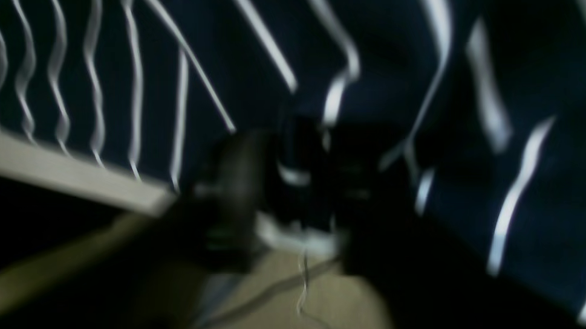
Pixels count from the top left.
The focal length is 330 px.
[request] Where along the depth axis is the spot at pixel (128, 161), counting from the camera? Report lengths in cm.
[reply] Depth: 17.6 cm.
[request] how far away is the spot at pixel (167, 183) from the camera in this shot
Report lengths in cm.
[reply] 17.0 cm or so.
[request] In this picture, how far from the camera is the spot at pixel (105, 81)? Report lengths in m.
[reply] About 0.165 m from the camera.
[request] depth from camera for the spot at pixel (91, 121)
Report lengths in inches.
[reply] Roughly 7.0 in from the viewpoint.
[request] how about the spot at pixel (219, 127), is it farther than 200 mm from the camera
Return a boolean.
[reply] false
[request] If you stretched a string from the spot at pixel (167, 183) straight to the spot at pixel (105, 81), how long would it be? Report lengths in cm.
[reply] I'd say 5.8 cm.
